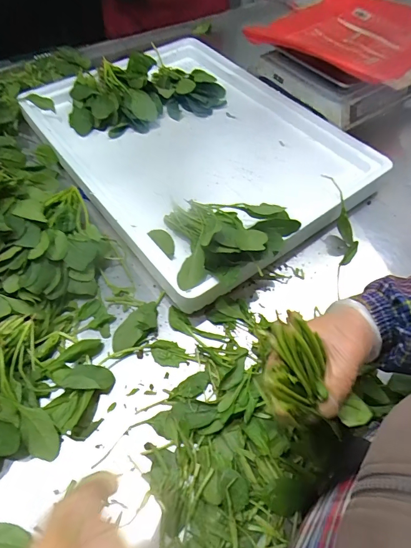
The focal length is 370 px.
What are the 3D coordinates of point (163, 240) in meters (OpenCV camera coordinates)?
(-0.063, -0.051, 0.559)

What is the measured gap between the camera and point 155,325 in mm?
508

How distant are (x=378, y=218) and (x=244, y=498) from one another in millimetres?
1330

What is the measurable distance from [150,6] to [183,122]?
0.441 metres

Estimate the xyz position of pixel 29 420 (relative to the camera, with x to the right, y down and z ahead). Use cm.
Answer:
(-20.1, 16.8, 41.9)

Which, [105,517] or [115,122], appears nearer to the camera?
[105,517]

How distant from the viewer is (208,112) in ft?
2.454

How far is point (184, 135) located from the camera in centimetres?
72.1

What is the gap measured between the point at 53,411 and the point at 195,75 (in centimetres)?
70.4

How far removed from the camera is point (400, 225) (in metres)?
1.487

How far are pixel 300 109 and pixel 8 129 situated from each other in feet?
1.922

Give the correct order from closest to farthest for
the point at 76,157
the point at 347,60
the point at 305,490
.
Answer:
1. the point at 305,490
2. the point at 76,157
3. the point at 347,60

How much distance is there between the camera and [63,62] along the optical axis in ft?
2.879

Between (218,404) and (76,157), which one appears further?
(76,157)

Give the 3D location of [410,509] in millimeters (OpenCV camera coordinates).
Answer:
(95, 109, 169)

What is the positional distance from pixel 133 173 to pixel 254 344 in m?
0.384

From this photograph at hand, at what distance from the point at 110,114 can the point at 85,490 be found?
67.3 centimetres

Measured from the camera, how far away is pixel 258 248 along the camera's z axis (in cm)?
45.7

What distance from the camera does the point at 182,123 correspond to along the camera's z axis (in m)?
0.739

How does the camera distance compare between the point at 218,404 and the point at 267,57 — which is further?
the point at 267,57

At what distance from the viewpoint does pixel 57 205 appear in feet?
1.792

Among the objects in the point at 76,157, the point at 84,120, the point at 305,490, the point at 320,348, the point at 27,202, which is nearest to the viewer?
the point at 320,348

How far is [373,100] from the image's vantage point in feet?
2.386
